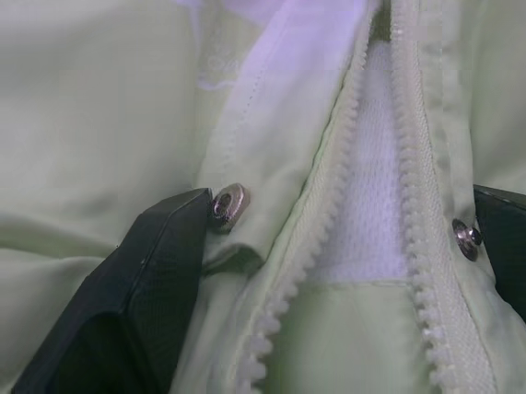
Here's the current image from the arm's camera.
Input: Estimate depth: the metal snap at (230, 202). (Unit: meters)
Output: around 0.088 meters
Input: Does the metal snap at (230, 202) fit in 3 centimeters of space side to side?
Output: yes
